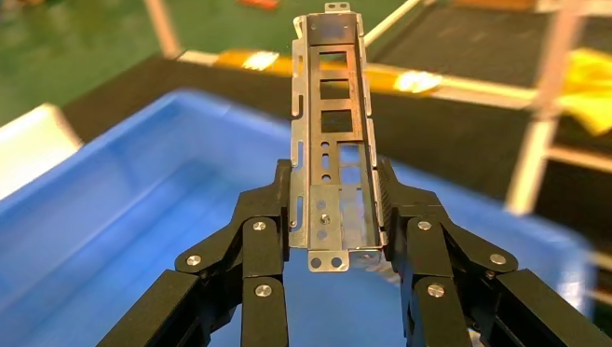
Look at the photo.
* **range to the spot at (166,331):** 91 mm
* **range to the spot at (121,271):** 319 mm
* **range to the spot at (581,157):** 796 mm
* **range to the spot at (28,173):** 430 mm
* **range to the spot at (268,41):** 3276 mm
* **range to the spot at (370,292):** 309 mm
